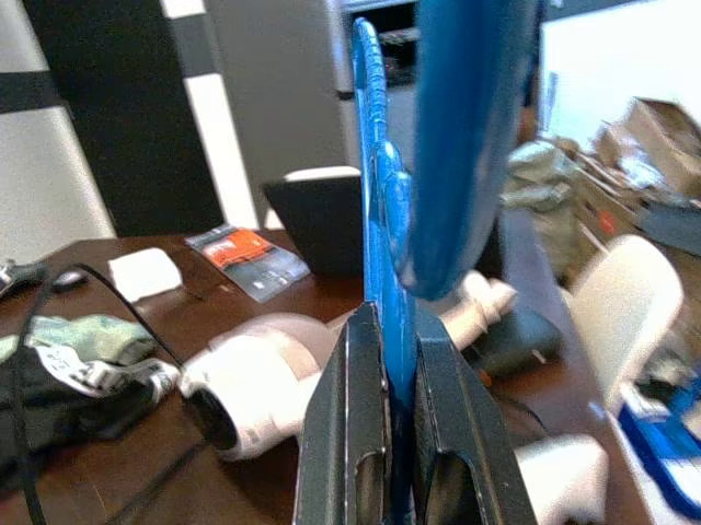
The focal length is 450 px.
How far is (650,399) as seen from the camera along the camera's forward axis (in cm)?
102.6

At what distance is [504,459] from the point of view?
6.5cm

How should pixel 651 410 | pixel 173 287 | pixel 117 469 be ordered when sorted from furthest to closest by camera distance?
pixel 651 410 > pixel 173 287 > pixel 117 469

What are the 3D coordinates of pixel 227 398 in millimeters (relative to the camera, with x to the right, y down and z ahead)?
(-83, 96, 296)

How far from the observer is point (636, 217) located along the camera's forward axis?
1.10 m

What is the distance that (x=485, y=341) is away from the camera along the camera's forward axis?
0.46m

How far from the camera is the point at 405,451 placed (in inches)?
2.94

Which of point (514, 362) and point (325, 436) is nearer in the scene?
point (325, 436)

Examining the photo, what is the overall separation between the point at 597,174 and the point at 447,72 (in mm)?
1420

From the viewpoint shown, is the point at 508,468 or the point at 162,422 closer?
the point at 508,468

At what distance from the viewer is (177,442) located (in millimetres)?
416

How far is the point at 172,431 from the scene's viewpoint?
16.90 inches

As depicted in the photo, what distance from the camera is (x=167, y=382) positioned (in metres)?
0.49

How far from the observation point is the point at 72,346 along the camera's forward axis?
1.738ft

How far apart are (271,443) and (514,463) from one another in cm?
27.6

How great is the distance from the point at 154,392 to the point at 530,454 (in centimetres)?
37.2

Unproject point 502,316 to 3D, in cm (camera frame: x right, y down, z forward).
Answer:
(16.9, 7.0, 49.8)

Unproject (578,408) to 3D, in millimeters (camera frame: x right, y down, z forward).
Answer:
(203, 138, 396)

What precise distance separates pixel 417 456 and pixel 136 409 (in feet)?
1.52

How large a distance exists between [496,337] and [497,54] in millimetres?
446

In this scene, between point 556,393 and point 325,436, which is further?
point 556,393

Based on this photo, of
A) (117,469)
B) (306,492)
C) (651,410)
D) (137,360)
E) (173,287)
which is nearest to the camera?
(306,492)

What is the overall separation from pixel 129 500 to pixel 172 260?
0.52m
